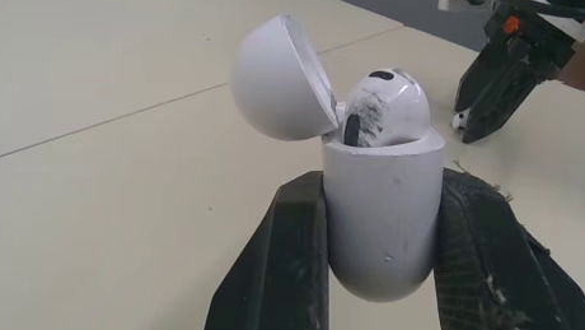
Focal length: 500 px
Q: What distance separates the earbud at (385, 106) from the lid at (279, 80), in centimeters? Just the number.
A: 1.7
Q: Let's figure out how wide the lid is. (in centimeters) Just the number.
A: 1.5
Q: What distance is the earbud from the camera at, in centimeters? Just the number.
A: 8.0
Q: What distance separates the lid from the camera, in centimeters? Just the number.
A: 7.9
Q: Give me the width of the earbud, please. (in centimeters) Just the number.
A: 1.4
